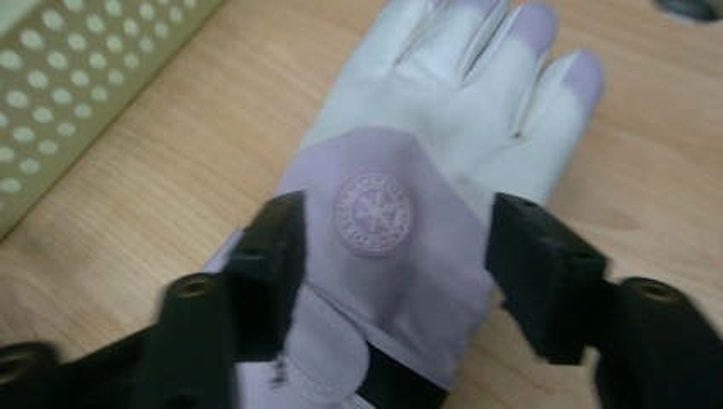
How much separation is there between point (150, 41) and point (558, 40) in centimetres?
27.0

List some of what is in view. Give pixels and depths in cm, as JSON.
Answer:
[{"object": "top glove", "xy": [444, 144], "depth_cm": 12.7}]

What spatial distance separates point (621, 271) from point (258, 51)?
0.26m

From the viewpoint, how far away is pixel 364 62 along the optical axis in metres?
0.16

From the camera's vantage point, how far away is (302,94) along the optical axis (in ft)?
0.81

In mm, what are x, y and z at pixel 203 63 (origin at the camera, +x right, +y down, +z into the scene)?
(-113, -101, 266)

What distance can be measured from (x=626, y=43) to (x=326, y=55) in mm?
191

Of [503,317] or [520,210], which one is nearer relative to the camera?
[520,210]

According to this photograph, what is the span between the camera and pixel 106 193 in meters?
0.24

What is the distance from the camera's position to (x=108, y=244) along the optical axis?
22.4cm

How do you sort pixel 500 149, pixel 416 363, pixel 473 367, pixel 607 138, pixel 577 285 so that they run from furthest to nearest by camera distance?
pixel 607 138 → pixel 473 367 → pixel 500 149 → pixel 416 363 → pixel 577 285

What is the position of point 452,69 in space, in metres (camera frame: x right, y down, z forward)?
(0.037, -0.054, 0.149)

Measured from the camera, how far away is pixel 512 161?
0.13m

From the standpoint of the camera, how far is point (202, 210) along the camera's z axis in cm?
22.4

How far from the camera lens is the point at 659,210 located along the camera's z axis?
0.19 meters

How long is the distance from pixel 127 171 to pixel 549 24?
0.26 metres

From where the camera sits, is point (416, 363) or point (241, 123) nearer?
point (416, 363)

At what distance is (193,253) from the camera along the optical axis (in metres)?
0.21
